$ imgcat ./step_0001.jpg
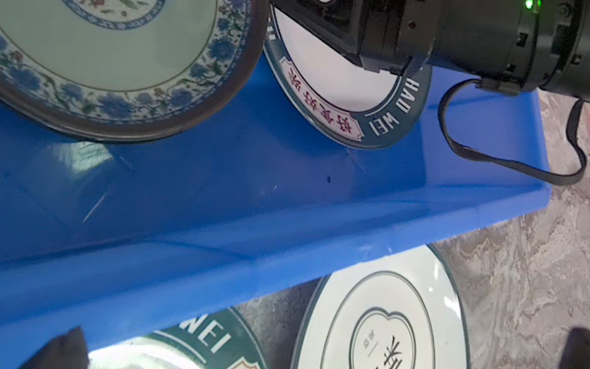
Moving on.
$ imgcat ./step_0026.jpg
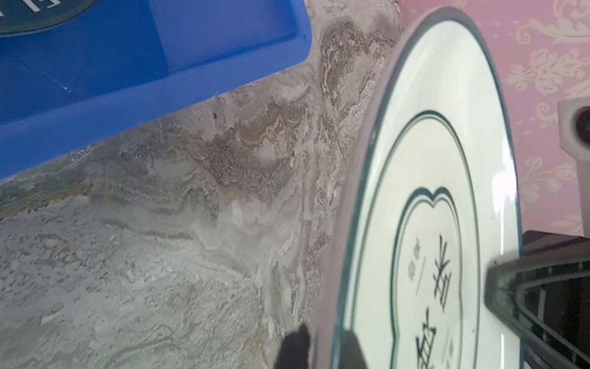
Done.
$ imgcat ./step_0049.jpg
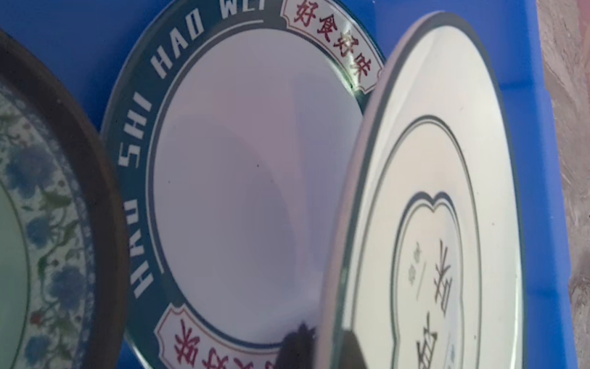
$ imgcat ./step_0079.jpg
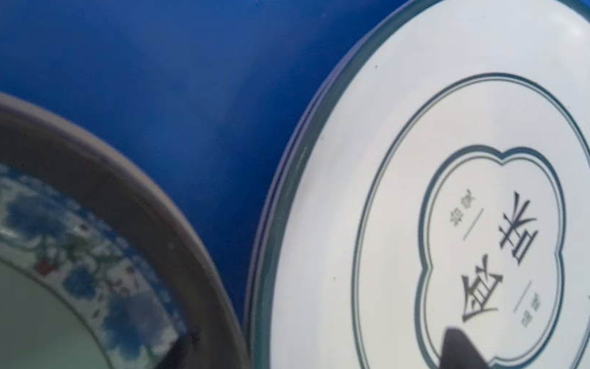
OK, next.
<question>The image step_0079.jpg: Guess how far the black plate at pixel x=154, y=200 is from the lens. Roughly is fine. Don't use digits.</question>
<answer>one hundred three millimetres</answer>
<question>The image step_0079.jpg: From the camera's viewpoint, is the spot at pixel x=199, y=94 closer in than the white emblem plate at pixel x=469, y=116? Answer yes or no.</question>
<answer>yes</answer>
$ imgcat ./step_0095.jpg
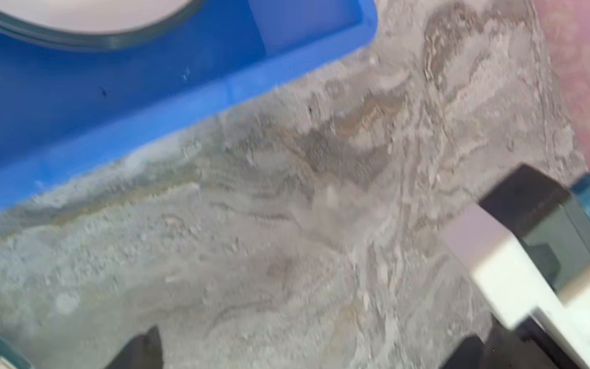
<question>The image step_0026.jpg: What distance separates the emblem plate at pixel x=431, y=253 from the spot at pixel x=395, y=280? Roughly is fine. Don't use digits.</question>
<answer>thirty-one millimetres</answer>
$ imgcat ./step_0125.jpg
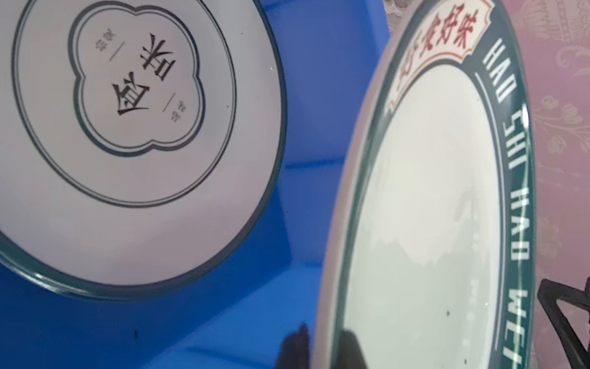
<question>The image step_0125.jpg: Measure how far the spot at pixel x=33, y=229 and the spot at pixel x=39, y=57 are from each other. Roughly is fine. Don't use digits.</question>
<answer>sixty-five millimetres</answer>
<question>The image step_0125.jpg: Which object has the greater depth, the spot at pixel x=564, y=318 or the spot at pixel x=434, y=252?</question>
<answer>the spot at pixel x=564, y=318</answer>
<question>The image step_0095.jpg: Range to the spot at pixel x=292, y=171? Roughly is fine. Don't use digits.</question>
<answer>three hundred forty-four millimetres</answer>
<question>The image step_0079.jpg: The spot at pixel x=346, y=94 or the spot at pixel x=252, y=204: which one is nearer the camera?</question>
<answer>the spot at pixel x=346, y=94</answer>
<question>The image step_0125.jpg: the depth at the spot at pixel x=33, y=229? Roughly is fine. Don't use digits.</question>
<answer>one hundred ninety-five millimetres</answer>
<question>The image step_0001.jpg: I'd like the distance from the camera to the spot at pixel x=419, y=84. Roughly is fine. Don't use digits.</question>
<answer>three hundred sixty-eight millimetres</answer>
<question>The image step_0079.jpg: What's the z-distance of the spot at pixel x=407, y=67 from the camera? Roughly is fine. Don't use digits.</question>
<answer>one hundred thirty-two millimetres</answer>
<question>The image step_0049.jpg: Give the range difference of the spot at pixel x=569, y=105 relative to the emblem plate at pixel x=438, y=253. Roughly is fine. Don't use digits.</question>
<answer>three hundred sixty-seven millimetres</answer>
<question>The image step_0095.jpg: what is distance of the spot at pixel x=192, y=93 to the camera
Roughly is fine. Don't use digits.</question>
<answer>one hundred ninety-nine millimetres</answer>
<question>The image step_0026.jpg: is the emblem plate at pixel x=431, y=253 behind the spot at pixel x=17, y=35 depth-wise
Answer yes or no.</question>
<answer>no</answer>
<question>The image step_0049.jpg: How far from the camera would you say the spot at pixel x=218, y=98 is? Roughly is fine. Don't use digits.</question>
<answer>two hundred millimetres</answer>
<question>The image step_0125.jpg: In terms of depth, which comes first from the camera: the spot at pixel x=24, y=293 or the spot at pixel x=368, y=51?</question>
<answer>the spot at pixel x=24, y=293</answer>
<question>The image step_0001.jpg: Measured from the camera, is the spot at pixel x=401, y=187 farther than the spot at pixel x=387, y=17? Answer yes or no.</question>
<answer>yes</answer>
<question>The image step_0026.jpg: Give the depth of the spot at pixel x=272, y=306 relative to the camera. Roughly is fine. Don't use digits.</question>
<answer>three hundred fifty-four millimetres</answer>
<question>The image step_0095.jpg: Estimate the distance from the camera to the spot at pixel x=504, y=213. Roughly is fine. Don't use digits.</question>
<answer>one hundred seventy-five millimetres</answer>
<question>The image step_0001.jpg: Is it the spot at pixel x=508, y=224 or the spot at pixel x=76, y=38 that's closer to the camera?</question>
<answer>the spot at pixel x=76, y=38</answer>
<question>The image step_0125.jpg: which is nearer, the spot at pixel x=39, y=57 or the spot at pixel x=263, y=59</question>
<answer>the spot at pixel x=39, y=57</answer>
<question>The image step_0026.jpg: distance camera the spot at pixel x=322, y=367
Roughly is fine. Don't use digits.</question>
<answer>eighty-four millimetres</answer>
